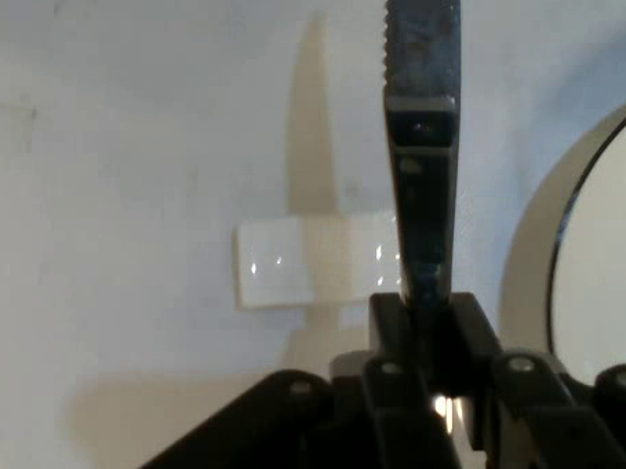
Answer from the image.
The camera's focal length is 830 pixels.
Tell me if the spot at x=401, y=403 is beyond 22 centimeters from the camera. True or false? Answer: False.
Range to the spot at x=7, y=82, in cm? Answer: About 32.3 centimeters.
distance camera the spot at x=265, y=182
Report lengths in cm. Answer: About 31.1 centimeters.
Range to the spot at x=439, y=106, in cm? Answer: About 13.7 centimeters.
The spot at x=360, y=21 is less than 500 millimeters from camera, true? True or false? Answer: True.
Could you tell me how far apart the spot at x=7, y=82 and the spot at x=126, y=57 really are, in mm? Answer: About 48 millimeters.
